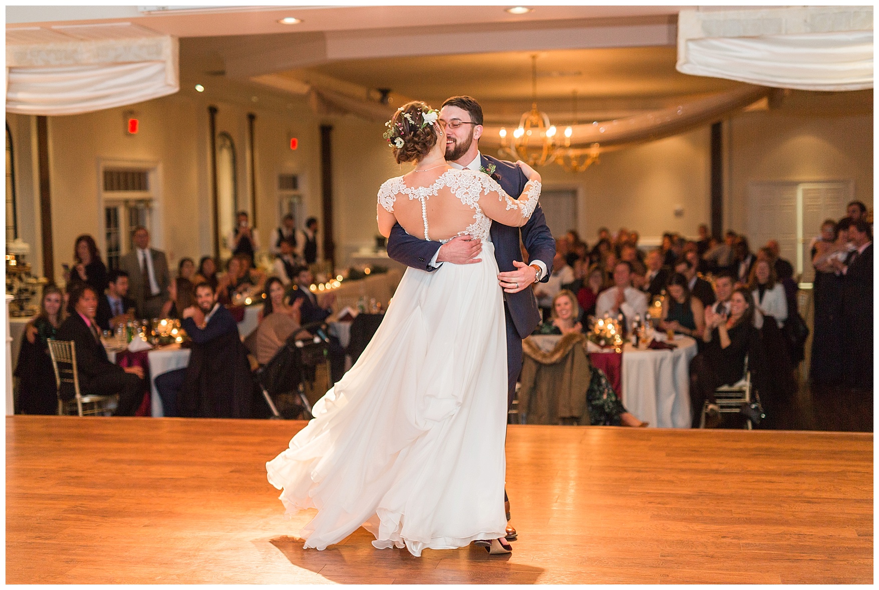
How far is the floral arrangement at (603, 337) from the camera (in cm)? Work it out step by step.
Edges: (587, 334), (622, 334)
Real size: about 24.5 cm
Size in the image = 622 - 587 = 35 px
Focal length: about 900 px
Distance from the camera = focal length * real size / size in the image = 900 * 24.5 / 35 = 630.0 cm
